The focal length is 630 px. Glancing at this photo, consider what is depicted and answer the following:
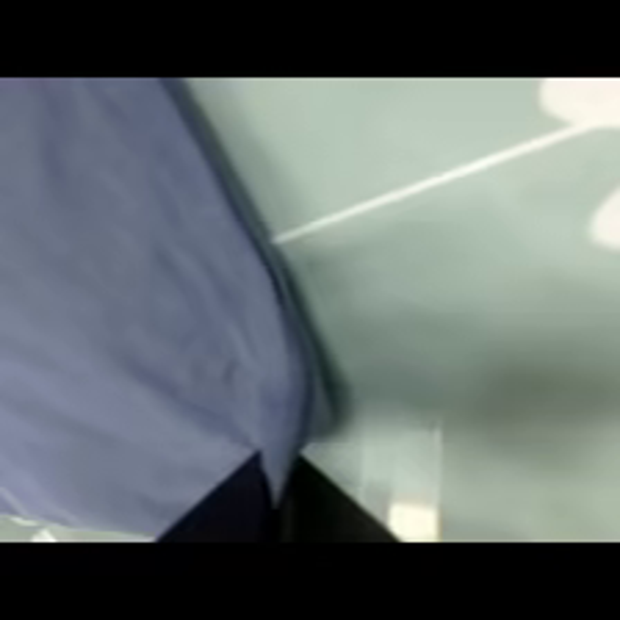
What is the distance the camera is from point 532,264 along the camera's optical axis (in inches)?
4.63

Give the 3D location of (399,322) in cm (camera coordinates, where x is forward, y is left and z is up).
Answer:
(14.1, -2.9, 0.5)

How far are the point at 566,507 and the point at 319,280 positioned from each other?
0.081 m

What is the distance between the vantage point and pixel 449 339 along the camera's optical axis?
13.7 cm

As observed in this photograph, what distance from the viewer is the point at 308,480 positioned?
165mm

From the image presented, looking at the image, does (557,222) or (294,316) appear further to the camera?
(294,316)

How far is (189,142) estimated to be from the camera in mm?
135

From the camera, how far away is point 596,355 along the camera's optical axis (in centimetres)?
12.3

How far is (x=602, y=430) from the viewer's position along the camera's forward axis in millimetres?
134

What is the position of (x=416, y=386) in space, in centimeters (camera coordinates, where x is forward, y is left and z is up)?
(15.0, -3.5, -1.0)

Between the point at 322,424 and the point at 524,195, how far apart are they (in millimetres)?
86

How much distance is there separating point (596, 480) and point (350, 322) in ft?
0.214

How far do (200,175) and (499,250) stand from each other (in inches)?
2.54

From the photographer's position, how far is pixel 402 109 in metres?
0.110

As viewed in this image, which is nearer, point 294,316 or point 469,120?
point 469,120

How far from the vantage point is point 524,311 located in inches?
4.91

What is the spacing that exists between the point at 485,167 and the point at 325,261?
41 millimetres

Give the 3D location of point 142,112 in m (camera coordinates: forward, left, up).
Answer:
(0.135, 0.027, 0.050)

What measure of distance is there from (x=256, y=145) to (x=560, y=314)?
68 millimetres

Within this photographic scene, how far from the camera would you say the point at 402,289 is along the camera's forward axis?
13.5 centimetres
